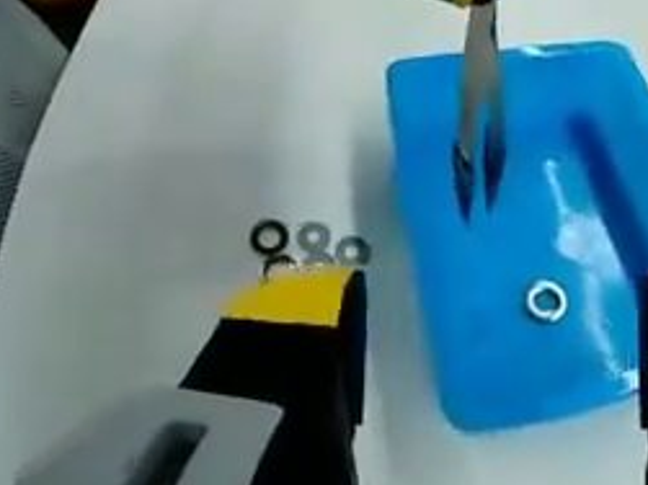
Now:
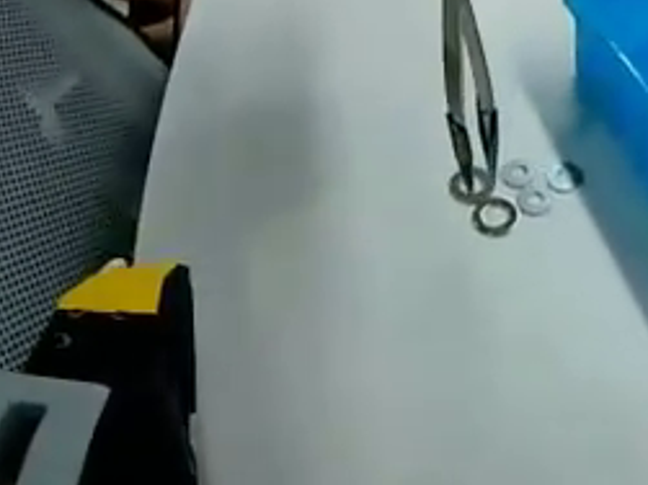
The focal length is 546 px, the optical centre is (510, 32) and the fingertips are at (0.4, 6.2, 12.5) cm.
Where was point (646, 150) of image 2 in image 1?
[421, 253]
